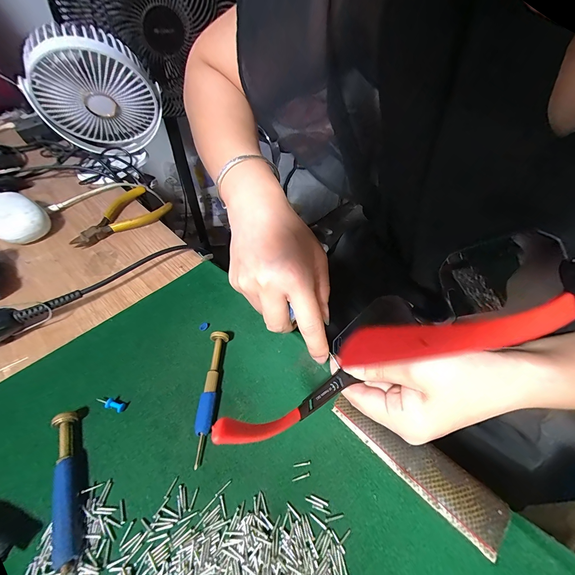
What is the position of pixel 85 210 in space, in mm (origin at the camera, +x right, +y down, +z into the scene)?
(-278, -106, 370)

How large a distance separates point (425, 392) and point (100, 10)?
87.4 centimetres

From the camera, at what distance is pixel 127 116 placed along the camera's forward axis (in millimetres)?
419

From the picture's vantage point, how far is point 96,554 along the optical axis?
0.156m

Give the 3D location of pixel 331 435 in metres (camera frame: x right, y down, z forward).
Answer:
(0.033, 0.109, 0.198)

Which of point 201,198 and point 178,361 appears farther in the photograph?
point 201,198

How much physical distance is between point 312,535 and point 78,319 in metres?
0.265

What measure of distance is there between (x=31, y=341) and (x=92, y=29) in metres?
0.375

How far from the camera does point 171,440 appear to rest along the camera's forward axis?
0.195m

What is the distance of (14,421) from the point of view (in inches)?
7.84

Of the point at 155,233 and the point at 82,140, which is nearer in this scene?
the point at 155,233

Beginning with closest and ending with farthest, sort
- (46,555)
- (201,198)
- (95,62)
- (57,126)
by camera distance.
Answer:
(46,555) < (95,62) < (57,126) < (201,198)

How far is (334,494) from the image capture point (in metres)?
0.176

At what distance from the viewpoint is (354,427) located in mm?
199

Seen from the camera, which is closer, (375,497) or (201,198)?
(375,497)

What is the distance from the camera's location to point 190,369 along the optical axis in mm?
228

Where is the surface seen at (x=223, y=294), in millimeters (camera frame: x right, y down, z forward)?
(-66, 7, 276)

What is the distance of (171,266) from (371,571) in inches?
11.75

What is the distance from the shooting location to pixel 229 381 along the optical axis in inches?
8.73

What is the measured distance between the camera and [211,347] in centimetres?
24.0

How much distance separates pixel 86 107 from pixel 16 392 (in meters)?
0.369

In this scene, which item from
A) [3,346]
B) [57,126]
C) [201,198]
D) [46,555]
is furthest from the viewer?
[201,198]

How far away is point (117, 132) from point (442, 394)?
578 mm
